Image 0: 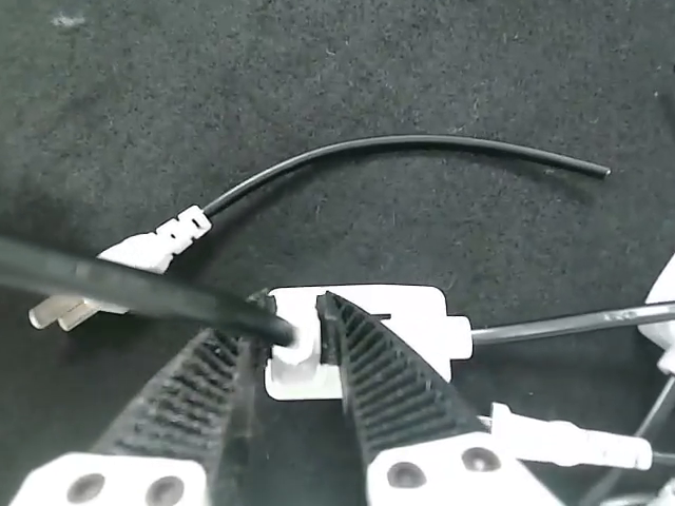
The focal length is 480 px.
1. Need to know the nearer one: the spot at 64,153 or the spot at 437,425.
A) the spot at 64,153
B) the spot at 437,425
B) the spot at 437,425
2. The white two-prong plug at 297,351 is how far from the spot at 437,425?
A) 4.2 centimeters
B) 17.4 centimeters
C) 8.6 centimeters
A) 4.2 centimeters
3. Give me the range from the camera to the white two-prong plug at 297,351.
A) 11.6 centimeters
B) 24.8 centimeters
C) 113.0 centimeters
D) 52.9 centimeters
A) 11.6 centimeters
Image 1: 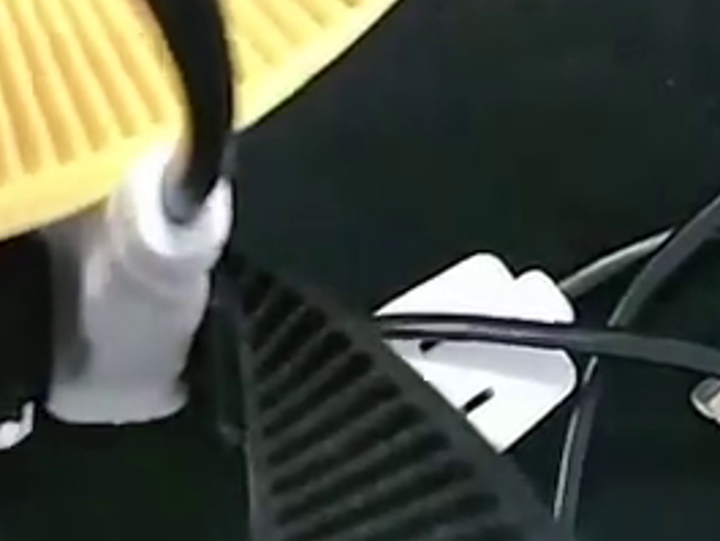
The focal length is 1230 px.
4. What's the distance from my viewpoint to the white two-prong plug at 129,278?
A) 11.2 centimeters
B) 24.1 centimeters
A) 11.2 centimeters
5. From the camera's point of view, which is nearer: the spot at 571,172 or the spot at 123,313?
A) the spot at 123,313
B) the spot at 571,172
A) the spot at 123,313
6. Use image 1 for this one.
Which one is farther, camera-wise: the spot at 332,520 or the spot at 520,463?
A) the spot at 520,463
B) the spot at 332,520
A) the spot at 520,463
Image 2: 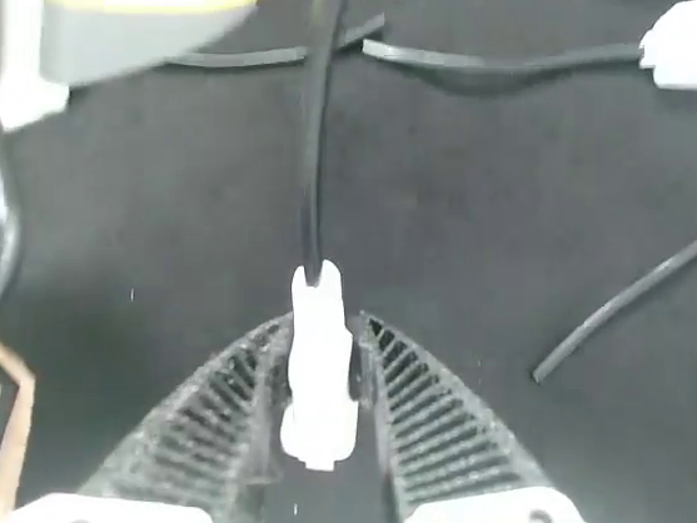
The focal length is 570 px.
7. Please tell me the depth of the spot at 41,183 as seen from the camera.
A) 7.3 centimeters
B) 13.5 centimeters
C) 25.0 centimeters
C) 25.0 centimeters
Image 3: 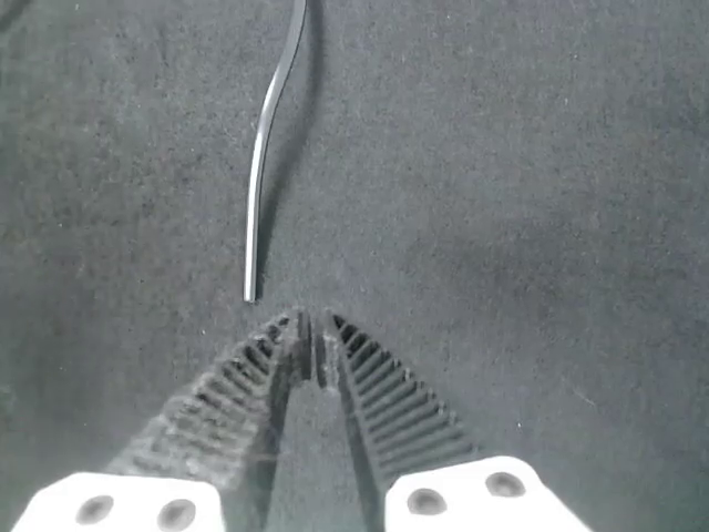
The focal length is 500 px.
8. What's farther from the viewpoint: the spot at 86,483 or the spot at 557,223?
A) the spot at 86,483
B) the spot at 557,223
B) the spot at 557,223
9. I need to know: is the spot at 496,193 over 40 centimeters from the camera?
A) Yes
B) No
B) No
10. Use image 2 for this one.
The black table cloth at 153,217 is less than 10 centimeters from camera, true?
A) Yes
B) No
B) No
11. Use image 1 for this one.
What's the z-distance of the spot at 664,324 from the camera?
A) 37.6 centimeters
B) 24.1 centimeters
B) 24.1 centimeters
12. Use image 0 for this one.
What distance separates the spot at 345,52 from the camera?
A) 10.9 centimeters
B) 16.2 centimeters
B) 16.2 centimeters
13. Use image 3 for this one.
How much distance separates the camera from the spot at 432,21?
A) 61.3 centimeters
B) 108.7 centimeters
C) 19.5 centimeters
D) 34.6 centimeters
C) 19.5 centimeters
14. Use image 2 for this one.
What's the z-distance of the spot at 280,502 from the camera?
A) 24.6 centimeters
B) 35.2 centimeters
A) 24.6 centimeters
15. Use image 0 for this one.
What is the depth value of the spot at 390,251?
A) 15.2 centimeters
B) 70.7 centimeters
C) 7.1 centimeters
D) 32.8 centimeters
A) 15.2 centimeters
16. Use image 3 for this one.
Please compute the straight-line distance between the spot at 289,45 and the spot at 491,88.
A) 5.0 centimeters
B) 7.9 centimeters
B) 7.9 centimeters
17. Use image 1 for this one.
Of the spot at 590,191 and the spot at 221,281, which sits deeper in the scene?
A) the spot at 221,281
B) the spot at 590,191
B) the spot at 590,191
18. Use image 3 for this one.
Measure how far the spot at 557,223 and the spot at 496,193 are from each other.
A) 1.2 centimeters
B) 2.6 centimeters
B) 2.6 centimeters
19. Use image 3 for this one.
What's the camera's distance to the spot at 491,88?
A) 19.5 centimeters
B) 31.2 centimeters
A) 19.5 centimeters
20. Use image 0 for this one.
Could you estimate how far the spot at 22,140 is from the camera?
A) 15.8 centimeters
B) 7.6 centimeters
A) 15.8 centimeters
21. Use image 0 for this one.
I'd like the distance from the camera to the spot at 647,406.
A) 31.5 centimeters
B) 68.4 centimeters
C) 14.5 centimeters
C) 14.5 centimeters
